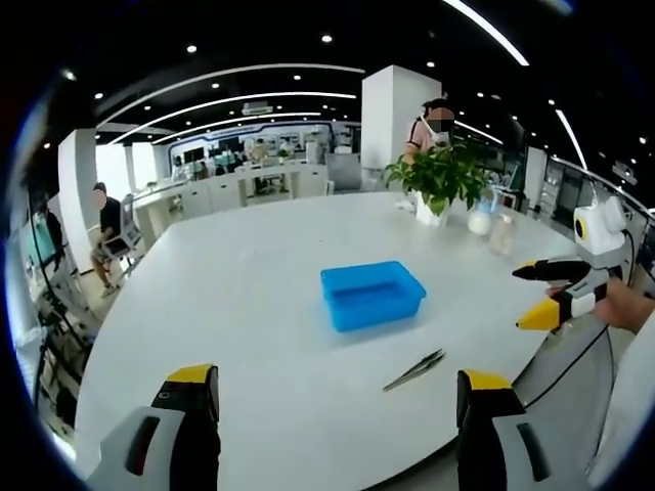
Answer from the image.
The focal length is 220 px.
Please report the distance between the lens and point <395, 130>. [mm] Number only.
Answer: 2713
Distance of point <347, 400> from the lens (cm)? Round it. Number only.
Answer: 25
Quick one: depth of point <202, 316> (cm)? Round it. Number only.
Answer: 38
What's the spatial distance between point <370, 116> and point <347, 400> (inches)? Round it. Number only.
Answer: 150
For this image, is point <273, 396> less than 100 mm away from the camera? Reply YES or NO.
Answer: NO
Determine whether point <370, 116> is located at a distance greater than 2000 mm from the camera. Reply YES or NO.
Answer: YES
